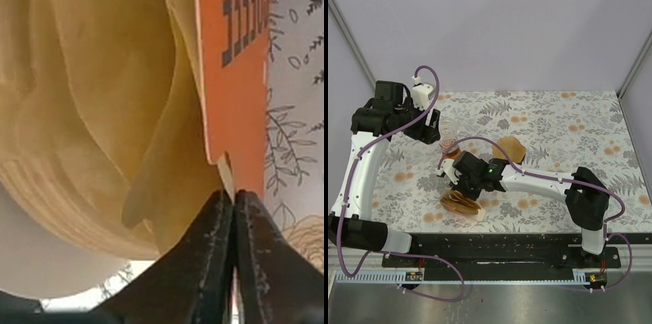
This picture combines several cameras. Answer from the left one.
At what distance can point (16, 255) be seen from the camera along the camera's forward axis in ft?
0.58

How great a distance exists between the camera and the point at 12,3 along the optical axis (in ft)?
0.43

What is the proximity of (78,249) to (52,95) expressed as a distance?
0.218 feet

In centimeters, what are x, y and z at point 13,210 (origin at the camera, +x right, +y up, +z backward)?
(-3.9, -1.3, -17.1)

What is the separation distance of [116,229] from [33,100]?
0.126 ft

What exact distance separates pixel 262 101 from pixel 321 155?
3.7 cm

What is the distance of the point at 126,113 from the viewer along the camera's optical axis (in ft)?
0.46

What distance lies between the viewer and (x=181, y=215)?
146 millimetres

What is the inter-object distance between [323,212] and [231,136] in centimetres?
10.3

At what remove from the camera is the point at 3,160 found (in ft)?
0.48

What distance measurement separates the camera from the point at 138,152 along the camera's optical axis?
14.4cm

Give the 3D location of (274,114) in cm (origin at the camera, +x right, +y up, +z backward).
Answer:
(4.2, 1.8, -22.8)

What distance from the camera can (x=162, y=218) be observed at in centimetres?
14.5

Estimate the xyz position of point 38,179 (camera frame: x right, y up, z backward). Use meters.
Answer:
(-0.028, -0.004, -0.149)

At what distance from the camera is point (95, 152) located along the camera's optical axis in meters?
0.15

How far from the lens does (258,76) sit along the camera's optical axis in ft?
0.62
